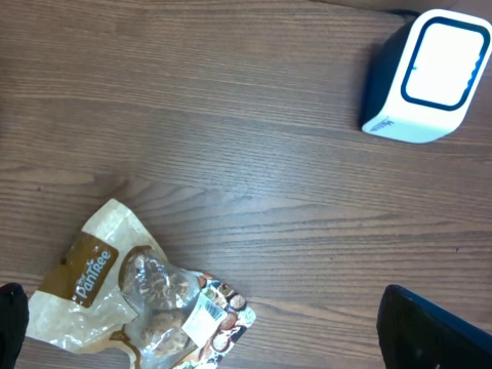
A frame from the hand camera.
- Based on this wrist cam shot, is the packet left of where the TCP is now? Reply YES or NO.
- YES.
- If the hand keeps moving straight where it points, how far until the fingertips are level with the packet? In cm, please. Tell me briefly.
- Still 19.3 centimeters.
